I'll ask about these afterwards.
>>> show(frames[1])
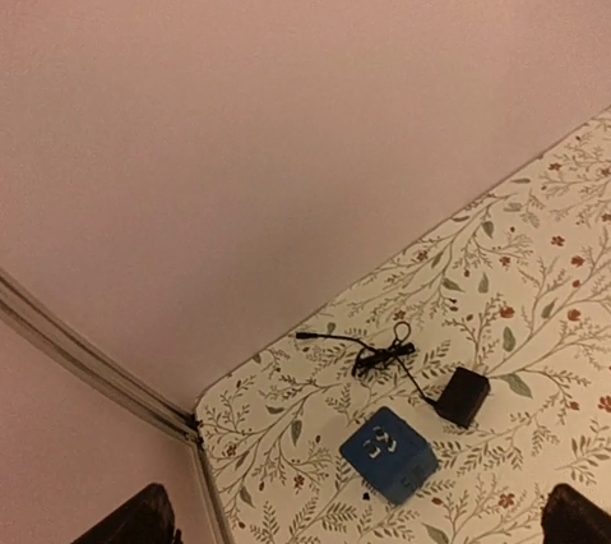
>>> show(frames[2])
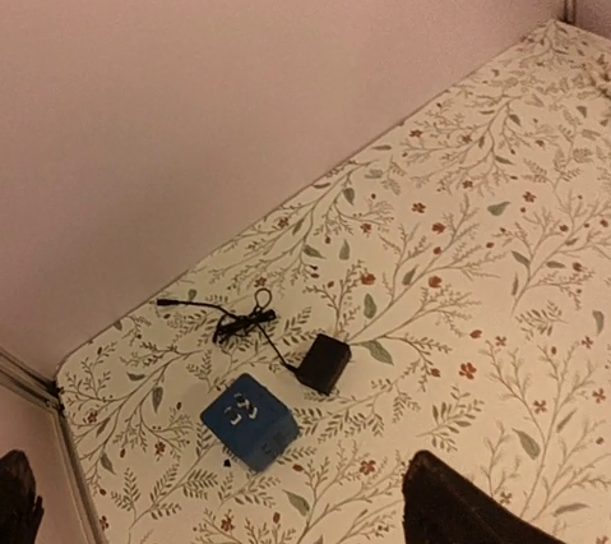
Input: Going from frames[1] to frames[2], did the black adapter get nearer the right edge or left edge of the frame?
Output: left edge
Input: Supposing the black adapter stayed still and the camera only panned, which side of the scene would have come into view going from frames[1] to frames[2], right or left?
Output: right
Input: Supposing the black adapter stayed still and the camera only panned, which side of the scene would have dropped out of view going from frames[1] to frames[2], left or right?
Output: left
